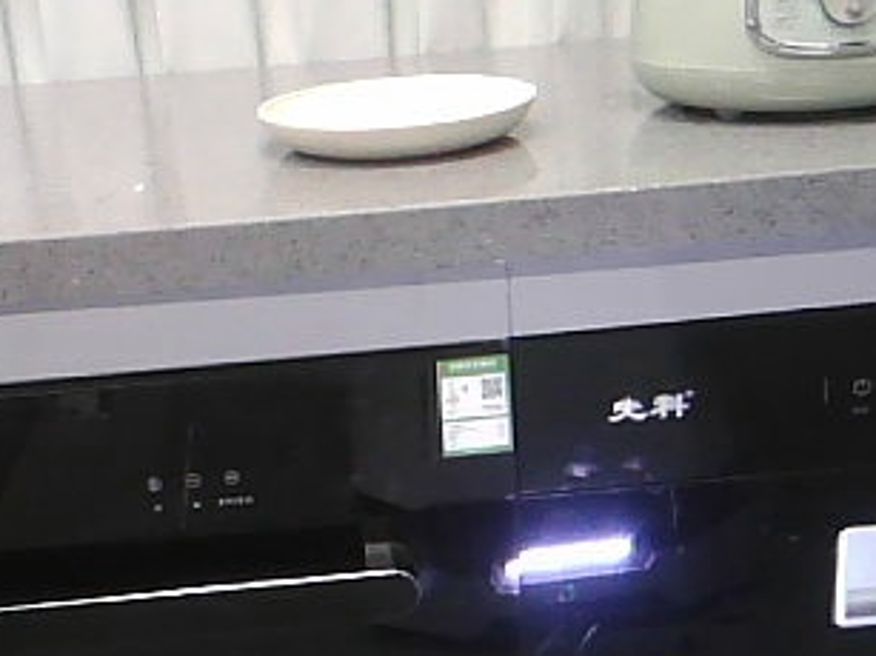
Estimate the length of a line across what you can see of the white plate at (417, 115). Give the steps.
Physical size: about 17.5 cm
Endpoints: (267, 127), (529, 107)
Size in the image = sqrt((529 - 267)^2 + (127 - 107)^2) = 263 px
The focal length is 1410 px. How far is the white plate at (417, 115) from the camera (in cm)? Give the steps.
Distance from the camera = focal length * physical size / size in the image = 1410 * 17.5 / 263 = 93.8 cm
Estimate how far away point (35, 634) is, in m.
0.899
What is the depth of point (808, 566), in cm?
94.1
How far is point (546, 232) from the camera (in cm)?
82.9
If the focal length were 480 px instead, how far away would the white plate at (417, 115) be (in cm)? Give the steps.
Distance from the camera = focal length * physical size / size in the image = 480 * 17.5 / 263 = 31.9 cm
